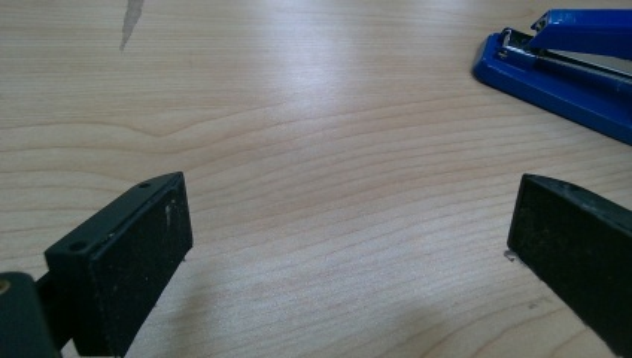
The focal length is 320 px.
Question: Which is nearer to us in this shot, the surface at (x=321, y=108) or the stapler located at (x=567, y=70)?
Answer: the surface at (x=321, y=108)

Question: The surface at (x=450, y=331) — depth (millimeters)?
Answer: 107 millimeters

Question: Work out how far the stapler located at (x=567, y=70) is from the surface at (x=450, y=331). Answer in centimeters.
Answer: 17.9 centimeters

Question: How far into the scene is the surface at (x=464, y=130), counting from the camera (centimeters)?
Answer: 16.8 centimeters

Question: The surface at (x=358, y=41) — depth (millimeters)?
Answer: 206 millimeters

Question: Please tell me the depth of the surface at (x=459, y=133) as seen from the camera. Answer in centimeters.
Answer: 16.6 centimeters

